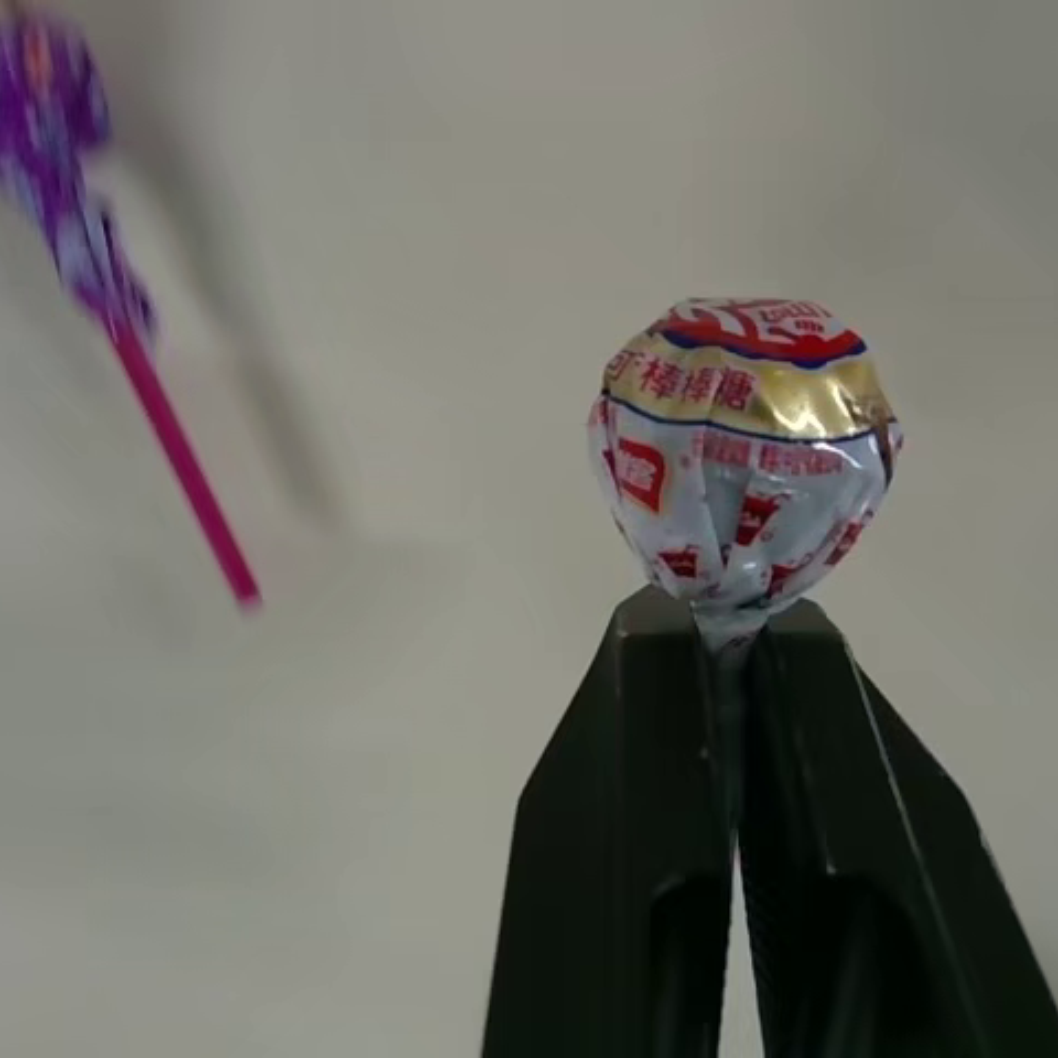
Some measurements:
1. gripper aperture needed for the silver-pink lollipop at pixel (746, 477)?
My estimate is 2.8 cm.
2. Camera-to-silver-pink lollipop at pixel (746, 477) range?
Somewhere near 7.4 cm.
